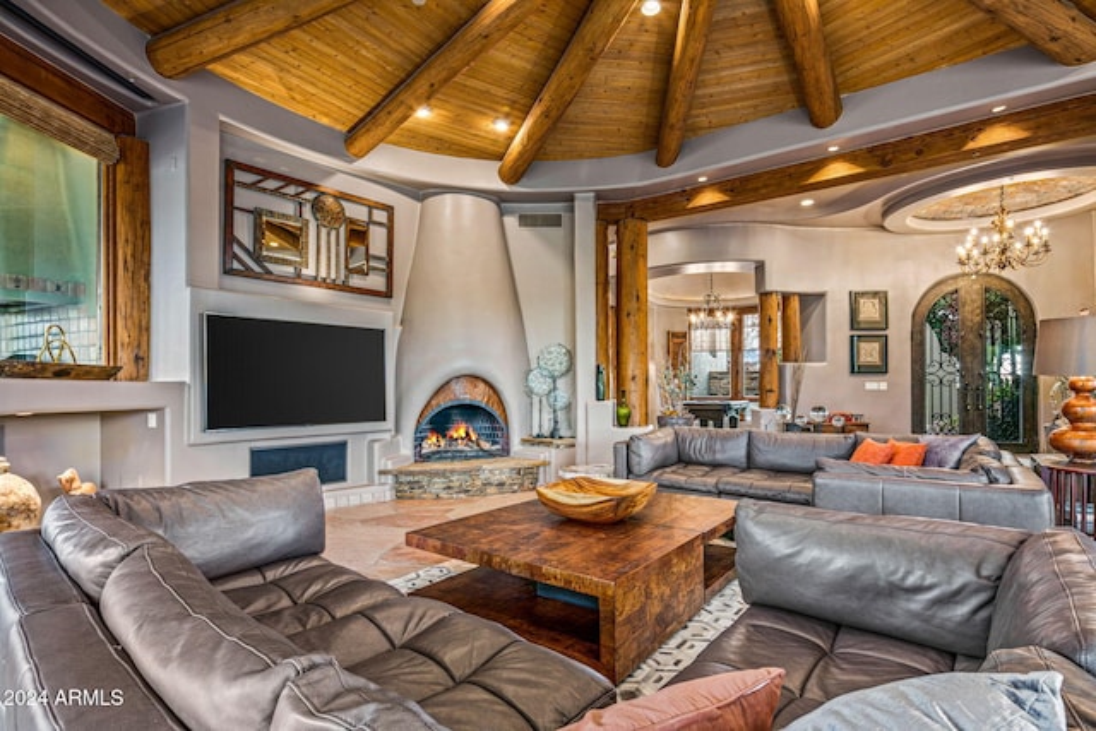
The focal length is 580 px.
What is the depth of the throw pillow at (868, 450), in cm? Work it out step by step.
Endpoints: (853, 450), (892, 455)
Real size: about 28.5 cm
Size in the image = sqrt((892 - 853)^2 + (455 - 450)^2) = 39 px
Depth = focal length * real size / size in the image = 580 * 28.5 / 39 = 423.8 cm
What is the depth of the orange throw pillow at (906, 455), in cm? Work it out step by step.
Endpoints: (891, 453), (926, 453)
Real size: about 23.7 cm
Size in the image = 926 - 891 = 35 px
Depth = focal length * real size / size in the image = 580 * 23.7 / 35 = 392.7 cm
